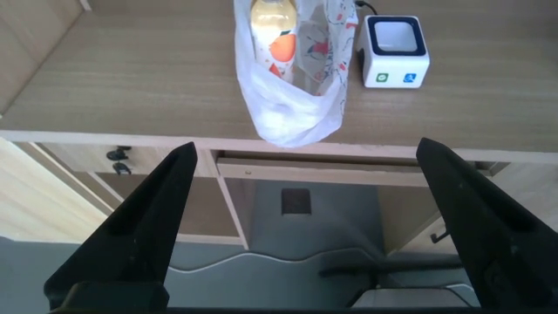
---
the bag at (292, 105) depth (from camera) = 13.0 inches
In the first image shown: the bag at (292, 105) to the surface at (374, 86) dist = 8.0 inches
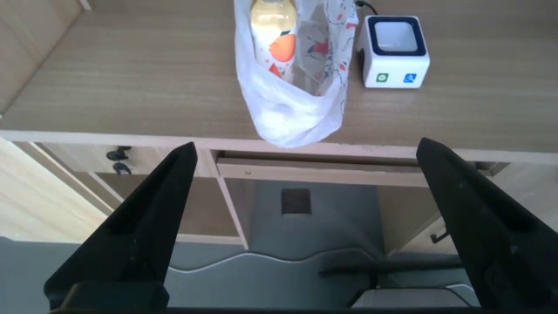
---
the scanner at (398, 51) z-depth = 17.3 inches
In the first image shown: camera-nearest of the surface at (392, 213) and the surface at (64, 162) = the surface at (64, 162)
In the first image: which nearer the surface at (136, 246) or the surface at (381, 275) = the surface at (136, 246)
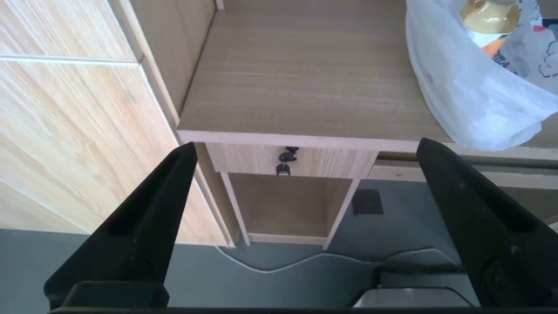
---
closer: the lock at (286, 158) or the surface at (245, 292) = the lock at (286, 158)
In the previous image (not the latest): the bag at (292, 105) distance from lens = 13.0 inches
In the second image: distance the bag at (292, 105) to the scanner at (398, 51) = 8.9 inches
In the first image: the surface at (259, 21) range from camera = 14.0 inches
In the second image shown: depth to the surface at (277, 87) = 12.8 inches
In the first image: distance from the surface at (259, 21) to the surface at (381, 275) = 35.4 inches
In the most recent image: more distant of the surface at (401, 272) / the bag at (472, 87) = the surface at (401, 272)
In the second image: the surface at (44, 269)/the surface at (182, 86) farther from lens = the surface at (44, 269)
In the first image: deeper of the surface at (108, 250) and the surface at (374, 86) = the surface at (374, 86)
